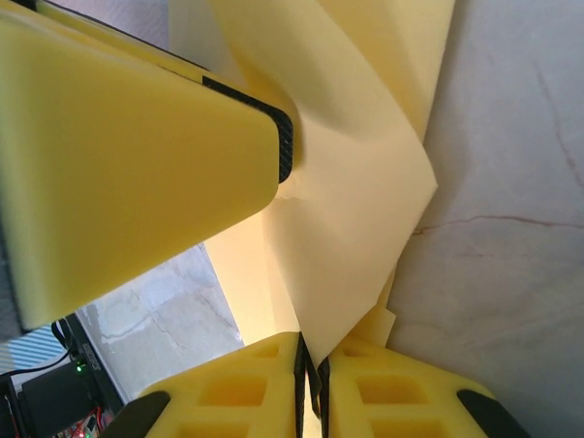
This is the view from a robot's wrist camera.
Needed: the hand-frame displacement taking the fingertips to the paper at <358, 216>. right 0.4 inches, then up 1.5 inches, then back 0.1 inches
